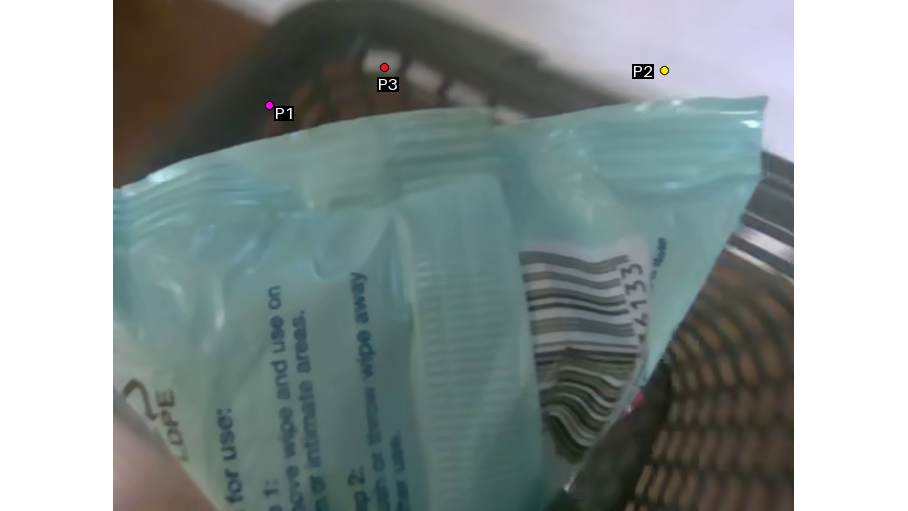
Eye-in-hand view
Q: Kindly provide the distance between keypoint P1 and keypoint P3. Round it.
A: 9 centimeters.
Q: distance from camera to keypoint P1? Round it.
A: 30 centimeters.
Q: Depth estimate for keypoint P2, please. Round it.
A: 41 centimeters.
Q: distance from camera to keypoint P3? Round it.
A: 34 centimeters.
